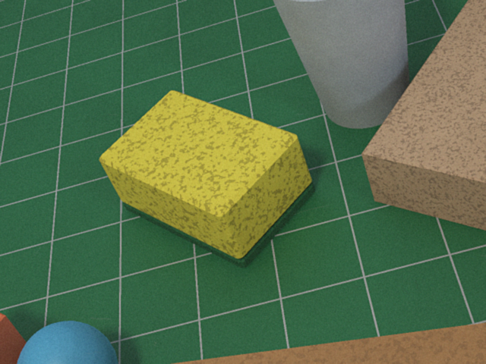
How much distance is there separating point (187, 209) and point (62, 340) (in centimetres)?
8.6

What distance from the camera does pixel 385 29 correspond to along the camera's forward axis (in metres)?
0.432

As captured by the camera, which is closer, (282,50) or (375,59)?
(375,59)

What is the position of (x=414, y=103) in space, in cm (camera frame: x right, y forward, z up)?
(8.0, 42.8, 3.7)

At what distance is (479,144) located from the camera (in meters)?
0.398

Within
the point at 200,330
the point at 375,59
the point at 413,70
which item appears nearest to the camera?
the point at 200,330

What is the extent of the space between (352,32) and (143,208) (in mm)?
137

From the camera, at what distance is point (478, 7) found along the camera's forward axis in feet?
1.524

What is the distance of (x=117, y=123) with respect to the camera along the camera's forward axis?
541mm

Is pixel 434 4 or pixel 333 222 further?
pixel 434 4

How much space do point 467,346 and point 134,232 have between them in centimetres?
31.5

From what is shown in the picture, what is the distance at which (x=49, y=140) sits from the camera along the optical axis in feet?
1.798

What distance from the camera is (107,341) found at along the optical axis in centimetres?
39.0

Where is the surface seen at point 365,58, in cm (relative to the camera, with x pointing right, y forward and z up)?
(5.9, 43.9, 5.9)

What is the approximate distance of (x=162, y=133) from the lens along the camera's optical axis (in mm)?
457

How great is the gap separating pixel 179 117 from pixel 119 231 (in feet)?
0.221

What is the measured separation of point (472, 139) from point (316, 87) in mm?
98

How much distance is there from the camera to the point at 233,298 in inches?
16.60

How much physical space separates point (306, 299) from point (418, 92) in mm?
111

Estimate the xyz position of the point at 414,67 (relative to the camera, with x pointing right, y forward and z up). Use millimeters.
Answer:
(93, 499, 62)

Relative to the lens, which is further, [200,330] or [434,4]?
[434,4]

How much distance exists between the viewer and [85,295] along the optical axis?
0.450 m

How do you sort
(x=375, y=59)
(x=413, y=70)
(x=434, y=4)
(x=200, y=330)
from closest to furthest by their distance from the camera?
(x=200, y=330) < (x=375, y=59) < (x=413, y=70) < (x=434, y=4)
